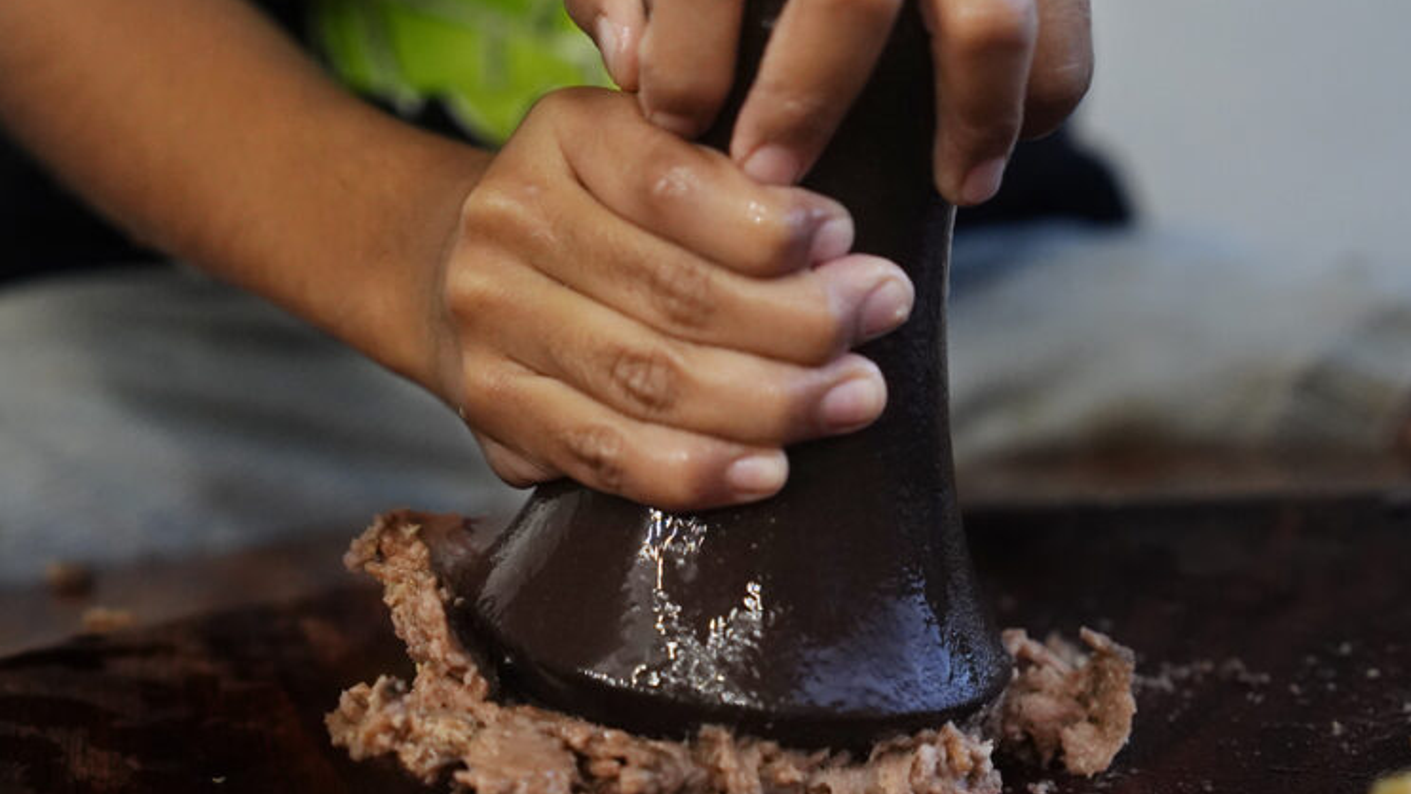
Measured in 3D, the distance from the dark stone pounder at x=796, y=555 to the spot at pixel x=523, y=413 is 2.6 inches.
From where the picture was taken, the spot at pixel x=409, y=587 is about 22.1 inches away.
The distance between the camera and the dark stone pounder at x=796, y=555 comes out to 20.9 inches.
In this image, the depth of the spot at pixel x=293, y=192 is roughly 25.7 inches.
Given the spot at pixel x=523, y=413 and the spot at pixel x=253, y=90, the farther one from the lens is the spot at pixel x=253, y=90.
